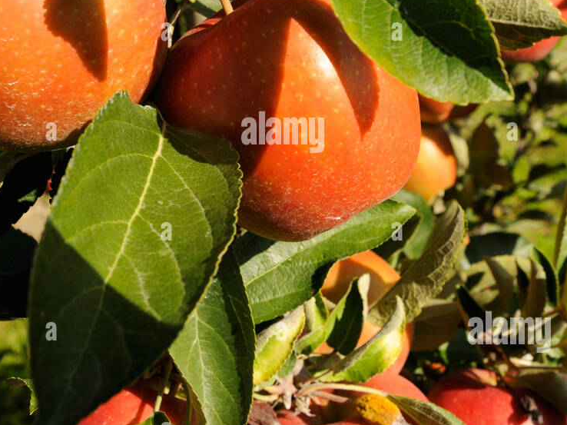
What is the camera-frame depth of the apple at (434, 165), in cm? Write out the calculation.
Edges: (445, 131), (425, 201)
Real size parallel to the image plane ≈ 4.7 cm
Size in pixels = √((445 − 425)² + (201 − 131)²) = 73 px
Focal length ≈ 960 px
Depth = focal length × real size ÷ size in pixels = 960 × 4.7 ÷ 73 = 61.8 cm
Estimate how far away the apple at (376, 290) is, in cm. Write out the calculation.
Edges: (335, 262), (404, 364)
Real size parallel to the image plane ≈ 5.5 cm
Size in pixels = √((404 − 335)² + (364 − 262)²) = 123 px
Depth = focal length × real size ÷ size in pixels = 960 × 5.5 ÷ 123 = 42.9 cm
